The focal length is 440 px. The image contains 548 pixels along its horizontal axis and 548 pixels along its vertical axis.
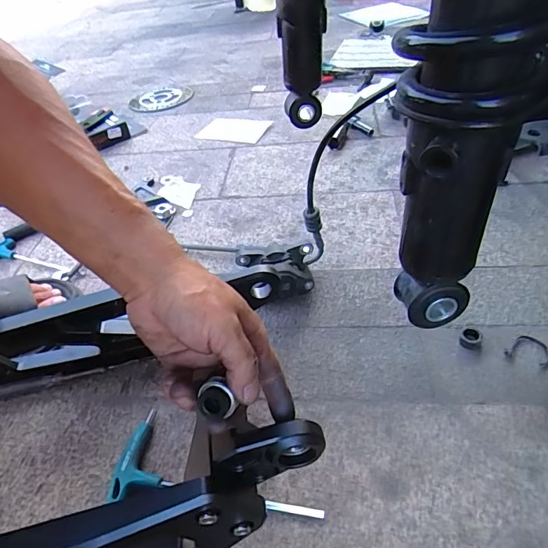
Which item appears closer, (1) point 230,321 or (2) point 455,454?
(1) point 230,321

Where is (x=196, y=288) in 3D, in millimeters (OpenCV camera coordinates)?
(-50, 9, 282)

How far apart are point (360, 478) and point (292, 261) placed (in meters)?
0.260

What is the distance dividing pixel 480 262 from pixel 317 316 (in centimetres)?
23.6

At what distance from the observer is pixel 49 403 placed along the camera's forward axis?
0.494 m

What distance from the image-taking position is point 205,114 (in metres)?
1.033

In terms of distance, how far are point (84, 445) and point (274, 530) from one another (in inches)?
8.50

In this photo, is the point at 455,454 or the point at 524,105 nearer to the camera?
the point at 524,105

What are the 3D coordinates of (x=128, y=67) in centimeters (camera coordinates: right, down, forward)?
(-45.7, -65.0, 137.3)

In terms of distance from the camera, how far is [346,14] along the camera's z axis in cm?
155.1

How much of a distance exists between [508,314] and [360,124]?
1.699 ft

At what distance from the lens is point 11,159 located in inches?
10.75

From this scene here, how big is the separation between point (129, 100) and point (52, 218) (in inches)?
38.93

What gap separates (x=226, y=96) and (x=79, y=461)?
935mm

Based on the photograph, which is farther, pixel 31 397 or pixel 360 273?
pixel 360 273

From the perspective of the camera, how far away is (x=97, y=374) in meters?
0.511

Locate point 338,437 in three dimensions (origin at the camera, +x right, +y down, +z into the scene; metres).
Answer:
(0.063, 0.161, 0.428)

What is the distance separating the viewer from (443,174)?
0.432 ft

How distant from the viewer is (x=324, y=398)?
0.461 m

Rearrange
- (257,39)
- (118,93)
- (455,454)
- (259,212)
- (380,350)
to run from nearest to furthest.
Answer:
(455,454) < (380,350) < (259,212) < (118,93) < (257,39)

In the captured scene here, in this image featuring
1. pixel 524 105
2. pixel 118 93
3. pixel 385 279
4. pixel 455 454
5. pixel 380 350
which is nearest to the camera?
pixel 524 105

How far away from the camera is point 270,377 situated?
1.054 feet

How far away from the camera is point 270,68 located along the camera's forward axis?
122.1 cm
